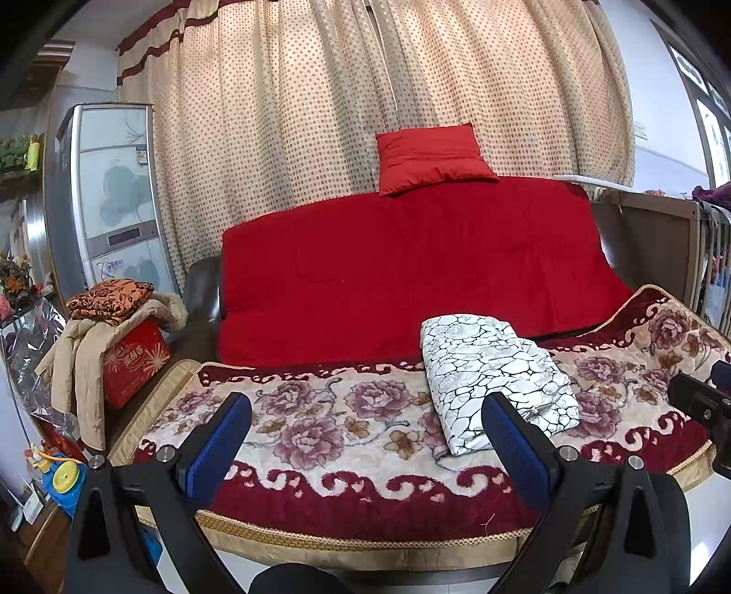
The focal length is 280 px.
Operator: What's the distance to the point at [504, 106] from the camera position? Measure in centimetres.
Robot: 82.5
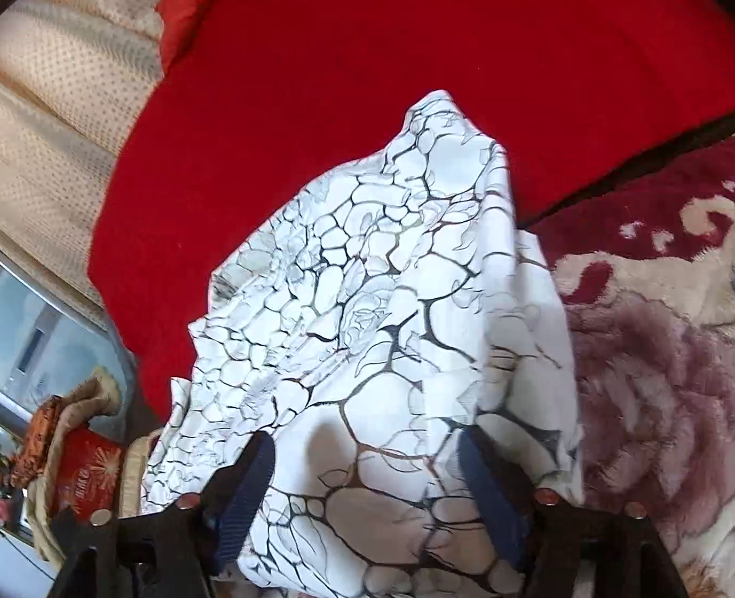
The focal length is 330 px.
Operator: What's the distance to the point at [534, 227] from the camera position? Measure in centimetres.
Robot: 21.2
